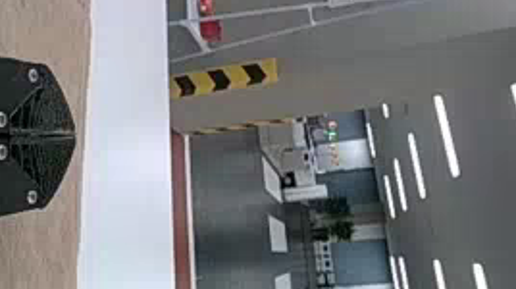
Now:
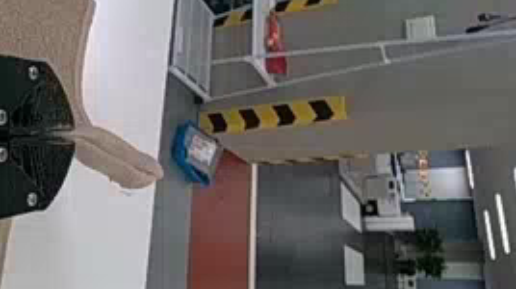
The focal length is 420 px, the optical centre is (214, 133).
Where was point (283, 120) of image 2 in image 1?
[218, 85]
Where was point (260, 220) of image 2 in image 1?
[195, 191]
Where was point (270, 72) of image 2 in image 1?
[204, 37]
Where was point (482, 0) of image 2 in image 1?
out of view
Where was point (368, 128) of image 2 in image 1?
[297, 89]
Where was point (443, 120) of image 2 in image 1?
[362, 79]
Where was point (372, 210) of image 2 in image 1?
[290, 182]
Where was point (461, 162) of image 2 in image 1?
[363, 135]
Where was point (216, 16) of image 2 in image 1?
out of view
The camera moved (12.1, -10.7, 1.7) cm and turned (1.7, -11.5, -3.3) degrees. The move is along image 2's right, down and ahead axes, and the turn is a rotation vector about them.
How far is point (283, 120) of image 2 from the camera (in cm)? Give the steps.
Same point in image 1: (218, 85)
Lens distortion: small
With the camera's turn undone = (218, 85) rotated by (-1.7, 11.5, 3.3) degrees = (306, 99)
Parallax in x = 306 − 283 = 23 px
Pixels from centre = 306 − 214 = 92 px
Depth = (focal length × move right − pixels from centre × move ahead) ÷ parallax = (420 × 12.1 − 92 × 1.7) ÷ 23 = (5082 − 156.4) ÷ 23 = 4925.6 ÷ 23 = 214.2 cm
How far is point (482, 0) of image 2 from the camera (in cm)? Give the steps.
Same point in image 1: out of view, so can't triangulate
Depth by eye ≈ 184.9 cm
